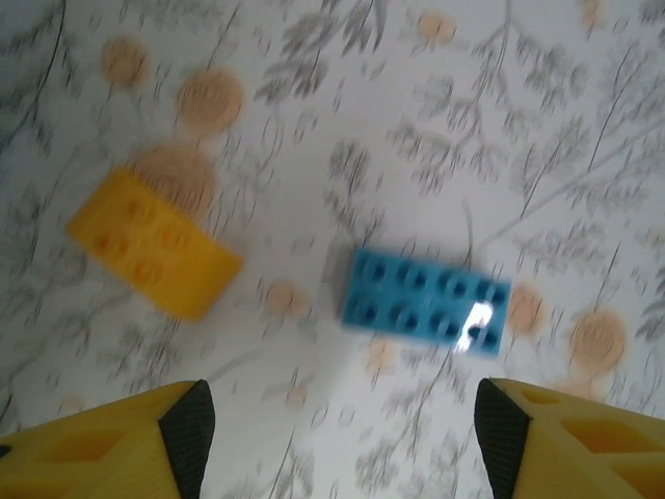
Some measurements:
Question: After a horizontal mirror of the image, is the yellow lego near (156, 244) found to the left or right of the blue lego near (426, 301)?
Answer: right

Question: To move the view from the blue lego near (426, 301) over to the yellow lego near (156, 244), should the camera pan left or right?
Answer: left

